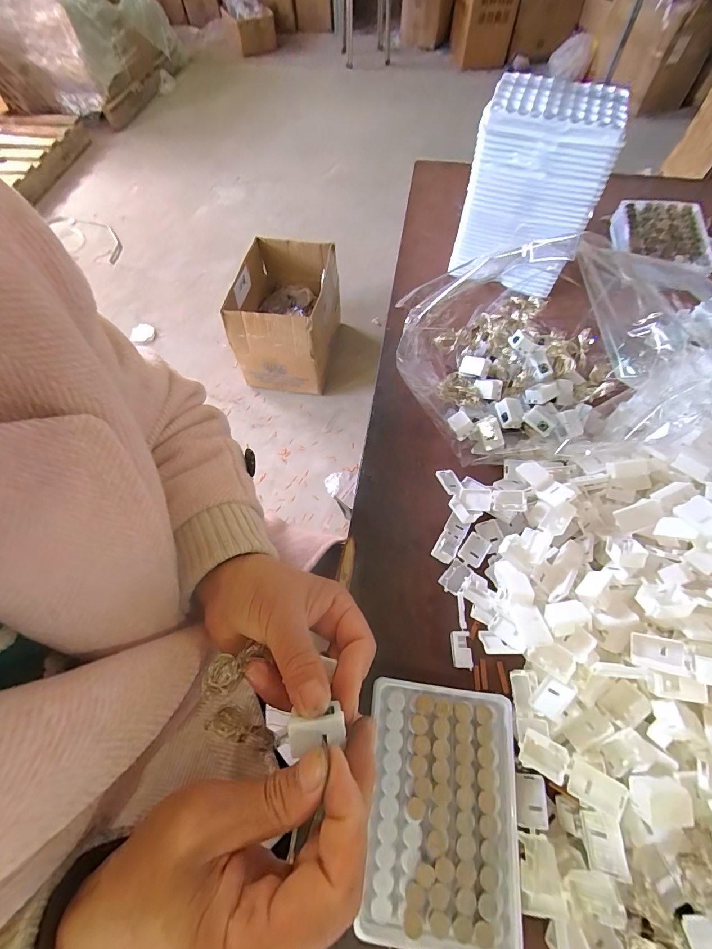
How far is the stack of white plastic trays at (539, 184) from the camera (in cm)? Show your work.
Edge pixels: (564, 80), (518, 291)
True size ≈ 24.3 cm
Apparent size = √((564 - 518)² + (291 - 80)²) = 216 px
Focal length ≈ 370 px
Depth = focal length · true size / apparent size = 370 · 24.3 / 216 = 41.6 cm
